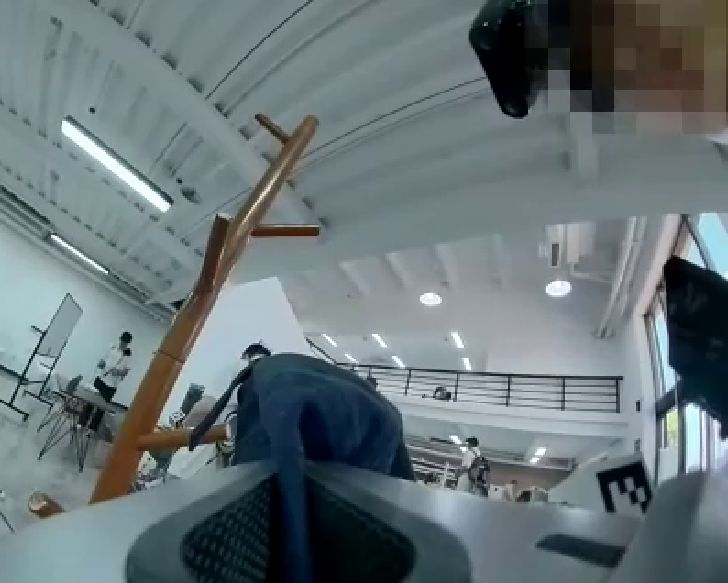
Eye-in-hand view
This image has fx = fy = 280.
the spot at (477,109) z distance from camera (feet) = 5.1
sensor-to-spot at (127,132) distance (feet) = 5.9
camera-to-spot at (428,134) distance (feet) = 5.7
